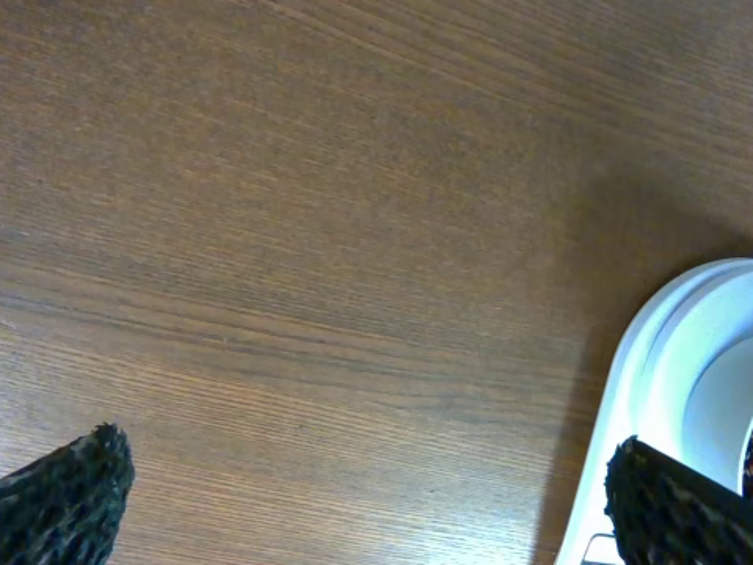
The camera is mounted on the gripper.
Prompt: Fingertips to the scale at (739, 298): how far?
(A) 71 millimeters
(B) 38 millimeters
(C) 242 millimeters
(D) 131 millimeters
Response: (C) 242 millimeters

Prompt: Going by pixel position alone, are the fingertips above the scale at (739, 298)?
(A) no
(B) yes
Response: (A) no

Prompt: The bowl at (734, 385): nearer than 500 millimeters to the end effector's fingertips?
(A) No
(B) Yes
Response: (B) Yes

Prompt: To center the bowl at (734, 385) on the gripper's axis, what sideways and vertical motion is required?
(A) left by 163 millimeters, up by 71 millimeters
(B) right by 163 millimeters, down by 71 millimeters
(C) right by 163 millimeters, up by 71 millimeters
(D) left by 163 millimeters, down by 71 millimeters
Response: (B) right by 163 millimeters, down by 71 millimeters

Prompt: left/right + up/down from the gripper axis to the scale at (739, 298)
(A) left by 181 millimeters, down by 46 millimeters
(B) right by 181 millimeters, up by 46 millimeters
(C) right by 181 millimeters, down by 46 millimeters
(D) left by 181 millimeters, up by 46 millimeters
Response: (C) right by 181 millimeters, down by 46 millimeters

